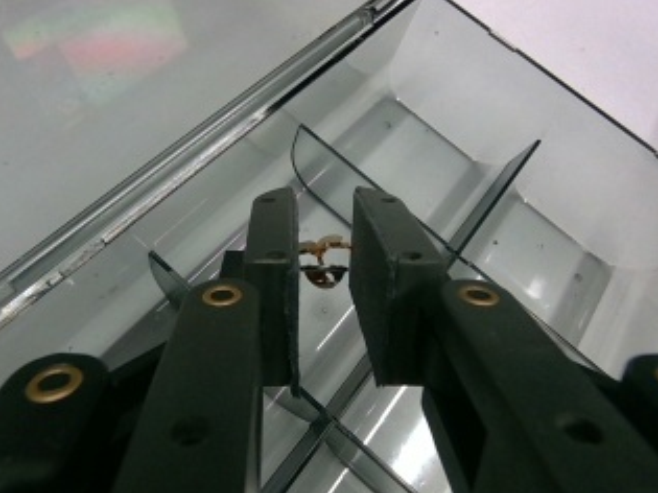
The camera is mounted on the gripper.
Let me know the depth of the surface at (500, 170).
It's about 18.3 cm away.
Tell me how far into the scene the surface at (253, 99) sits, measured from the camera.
Somewhere near 11.0 cm.
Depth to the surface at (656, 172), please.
Estimated at 14.4 cm.
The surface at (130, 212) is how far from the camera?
9.0 cm or so.
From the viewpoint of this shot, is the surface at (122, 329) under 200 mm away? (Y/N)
Y.
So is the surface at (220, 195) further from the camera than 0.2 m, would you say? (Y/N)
N.
